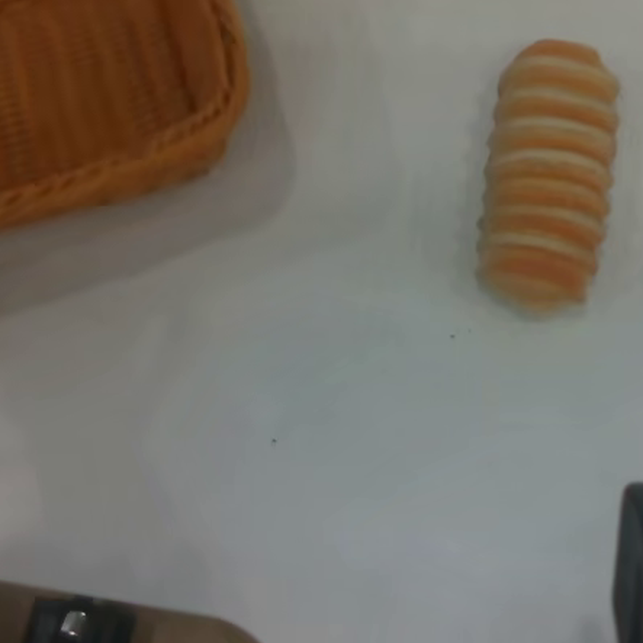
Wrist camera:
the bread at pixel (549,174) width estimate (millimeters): 63
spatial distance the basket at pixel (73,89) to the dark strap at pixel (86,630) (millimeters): 289
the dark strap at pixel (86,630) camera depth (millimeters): 417
